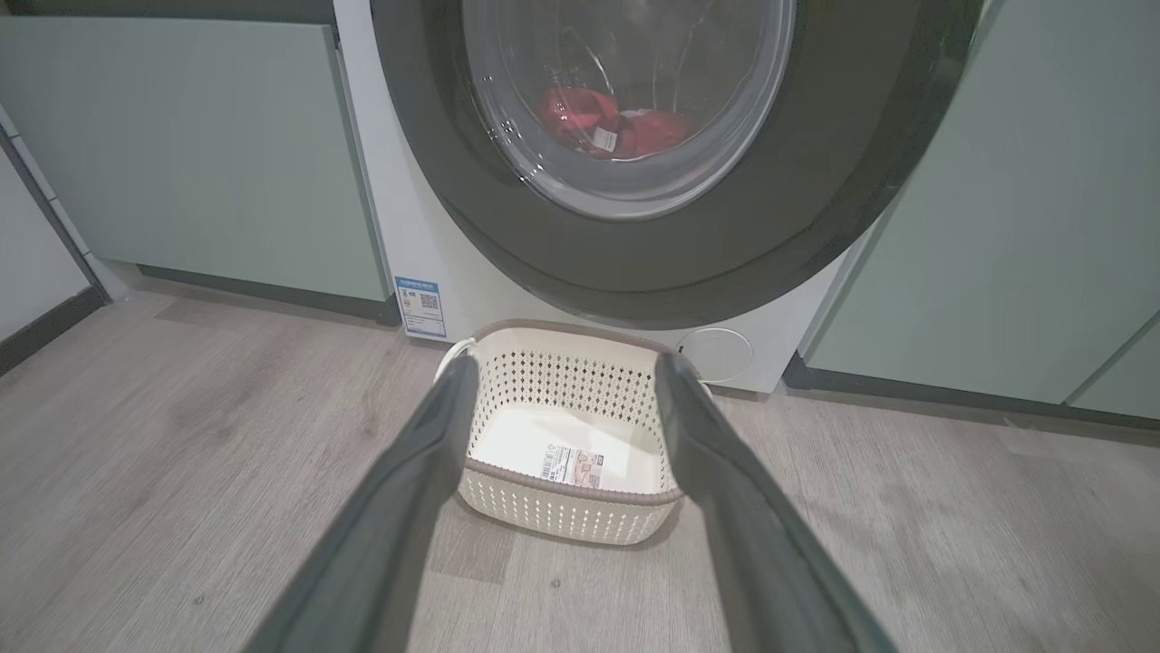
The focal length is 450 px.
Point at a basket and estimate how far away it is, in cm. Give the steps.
Pixel: (565, 468)
Edge pixels: (546, 323), (571, 538)
Size in the image = sqrt((571 - 546)**2 + (538 - 323)**2) = 216 px
Physical size ~ 27.7 cm
Distance = focal length * physical size / size in the image = 450 * 27.7 / 216 = 57.7 cm
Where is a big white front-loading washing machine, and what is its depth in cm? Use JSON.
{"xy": [638, 155], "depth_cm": 57.7}
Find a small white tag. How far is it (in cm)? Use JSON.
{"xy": [605, 137], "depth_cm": 59.4}
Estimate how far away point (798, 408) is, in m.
0.753
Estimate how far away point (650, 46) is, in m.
0.514
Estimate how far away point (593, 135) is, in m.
0.592
